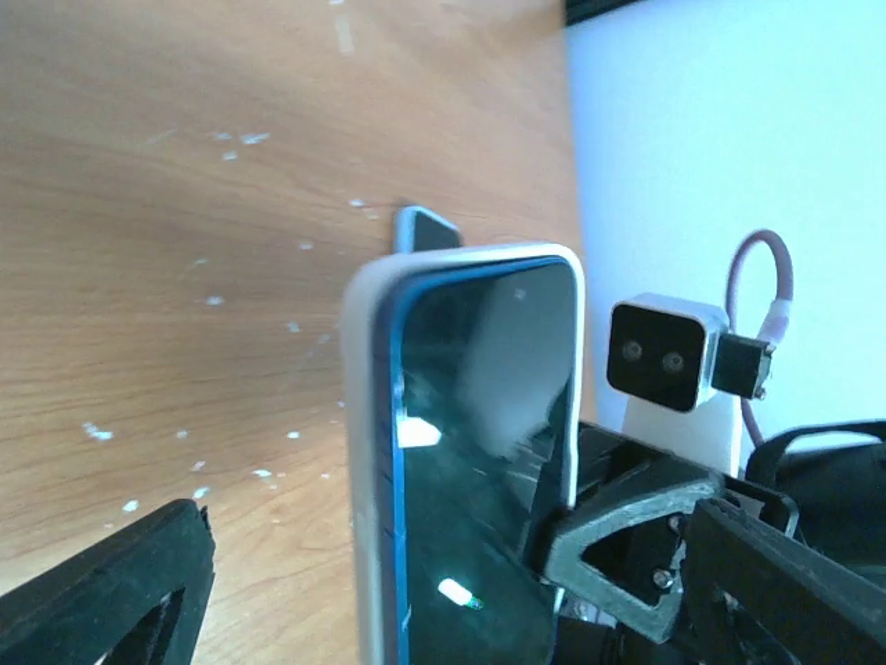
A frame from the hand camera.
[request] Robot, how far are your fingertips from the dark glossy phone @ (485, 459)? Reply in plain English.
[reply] The separation between the fingertips and the dark glossy phone @ (485, 459) measures 4.6 cm.
